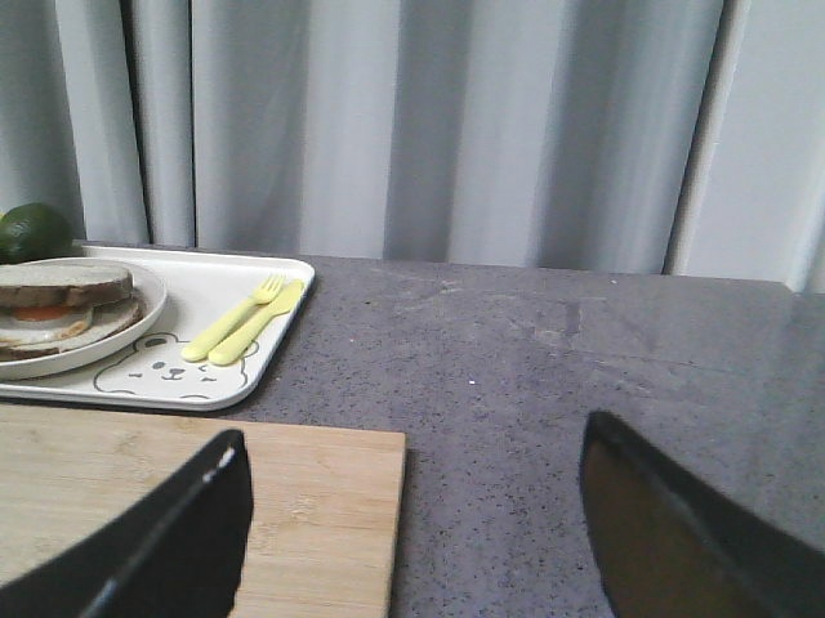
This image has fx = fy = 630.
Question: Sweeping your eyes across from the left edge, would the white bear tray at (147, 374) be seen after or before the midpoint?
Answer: before

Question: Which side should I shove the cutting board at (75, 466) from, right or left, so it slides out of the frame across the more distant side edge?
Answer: left

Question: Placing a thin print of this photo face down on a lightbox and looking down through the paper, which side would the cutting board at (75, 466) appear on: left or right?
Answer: right

